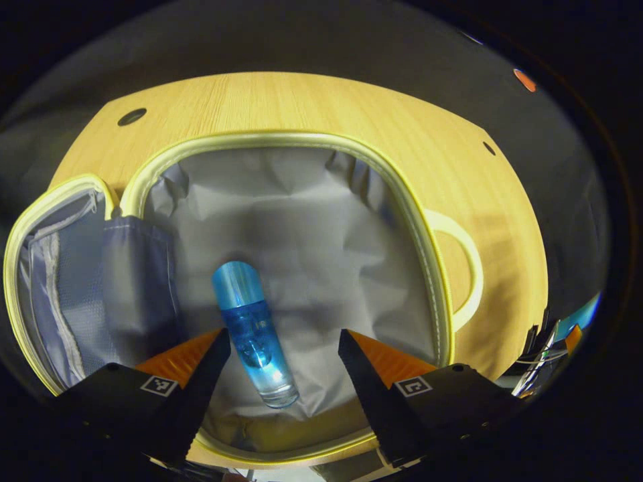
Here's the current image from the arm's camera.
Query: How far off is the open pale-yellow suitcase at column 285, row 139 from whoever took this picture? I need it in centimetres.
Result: about 16.5 cm
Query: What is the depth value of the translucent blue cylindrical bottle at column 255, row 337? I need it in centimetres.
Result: about 14.1 cm
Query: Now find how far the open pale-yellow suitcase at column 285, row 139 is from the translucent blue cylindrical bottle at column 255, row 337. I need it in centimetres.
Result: about 18.6 cm
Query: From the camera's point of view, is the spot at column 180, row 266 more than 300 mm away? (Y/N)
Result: N
